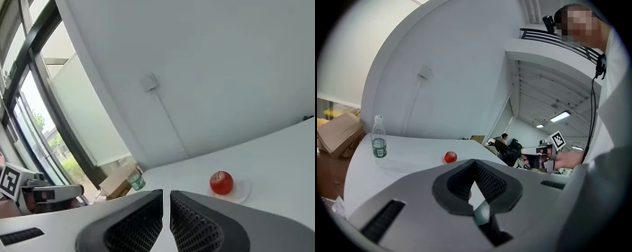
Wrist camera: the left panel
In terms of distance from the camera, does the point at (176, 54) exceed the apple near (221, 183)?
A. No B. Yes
B
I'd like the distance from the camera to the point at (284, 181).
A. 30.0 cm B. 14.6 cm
A
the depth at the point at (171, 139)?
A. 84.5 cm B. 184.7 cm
A
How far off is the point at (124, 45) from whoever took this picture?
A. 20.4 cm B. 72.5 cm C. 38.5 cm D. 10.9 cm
B
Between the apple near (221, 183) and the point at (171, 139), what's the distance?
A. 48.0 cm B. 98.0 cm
A
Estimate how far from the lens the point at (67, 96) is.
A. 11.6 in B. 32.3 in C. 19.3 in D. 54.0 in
D
